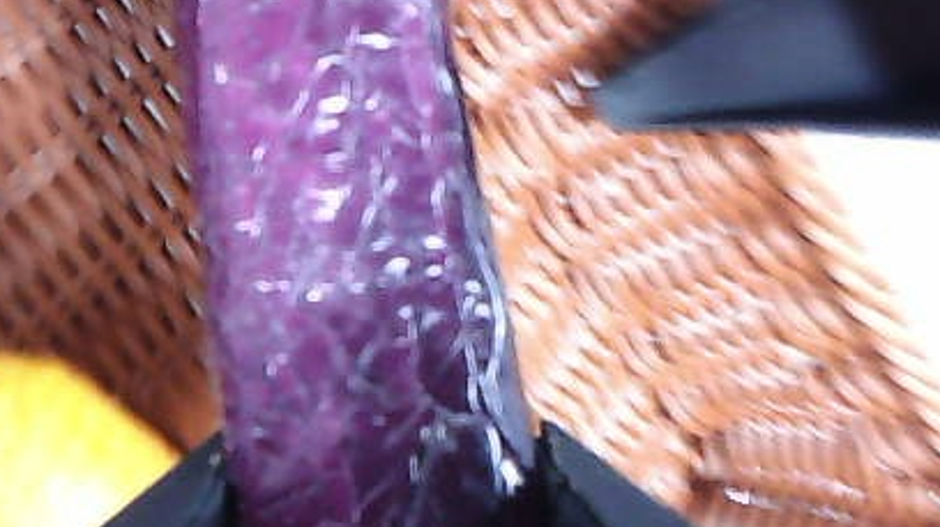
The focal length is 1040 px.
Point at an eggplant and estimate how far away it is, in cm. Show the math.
Location: (376, 413)
Opposite edges: (209, 263), (488, 229)
Span in pixels = sqrt((488 - 209)^2 + (263 - 229)^2) = 281 px
Real span: about 3.0 cm
Depth = focal length * real span / span in pixels = 1040 * 3.0 / 281 = 11.1 cm
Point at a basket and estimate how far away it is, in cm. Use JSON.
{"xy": [733, 316], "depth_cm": 24.6}
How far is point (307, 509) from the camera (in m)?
0.103
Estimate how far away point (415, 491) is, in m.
0.102
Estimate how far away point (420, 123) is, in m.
0.111
